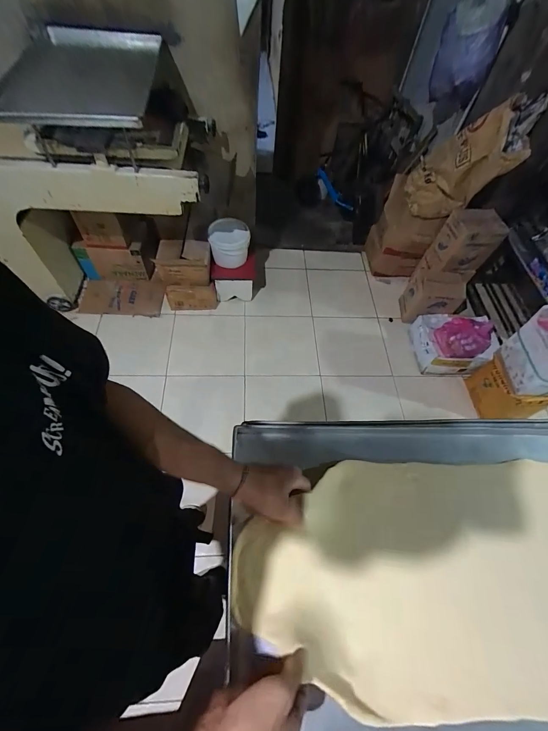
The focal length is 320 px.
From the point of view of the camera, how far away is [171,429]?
1.343ft

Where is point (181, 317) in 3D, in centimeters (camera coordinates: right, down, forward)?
(-53.8, -27.8, 182.9)

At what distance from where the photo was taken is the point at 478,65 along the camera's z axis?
1.487m

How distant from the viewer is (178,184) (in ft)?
4.080

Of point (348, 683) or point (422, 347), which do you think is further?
point (422, 347)

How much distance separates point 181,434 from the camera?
411 mm

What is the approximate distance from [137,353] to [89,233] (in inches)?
27.29

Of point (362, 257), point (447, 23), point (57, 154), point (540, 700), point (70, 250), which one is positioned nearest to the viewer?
point (540, 700)

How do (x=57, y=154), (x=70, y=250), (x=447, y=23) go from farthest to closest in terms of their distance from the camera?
(x=70, y=250), (x=447, y=23), (x=57, y=154)

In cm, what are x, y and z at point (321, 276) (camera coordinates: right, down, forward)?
(31.2, -58.9, 208.8)

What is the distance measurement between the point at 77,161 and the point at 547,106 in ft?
6.137

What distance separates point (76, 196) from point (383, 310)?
63.98 inches

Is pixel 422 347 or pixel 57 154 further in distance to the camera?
pixel 422 347

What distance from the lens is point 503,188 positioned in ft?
5.119

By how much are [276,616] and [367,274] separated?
1961mm

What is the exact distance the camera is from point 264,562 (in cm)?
46.1

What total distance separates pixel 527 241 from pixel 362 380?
3.651 ft

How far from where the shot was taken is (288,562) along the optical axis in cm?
46.7

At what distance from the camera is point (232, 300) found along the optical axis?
1.890 metres

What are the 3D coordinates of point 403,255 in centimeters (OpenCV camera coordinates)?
(77.3, -65.5, 188.2)

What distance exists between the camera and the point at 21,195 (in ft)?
4.139

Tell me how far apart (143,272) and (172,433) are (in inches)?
69.21

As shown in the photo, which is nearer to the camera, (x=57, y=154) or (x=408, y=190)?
(x=57, y=154)
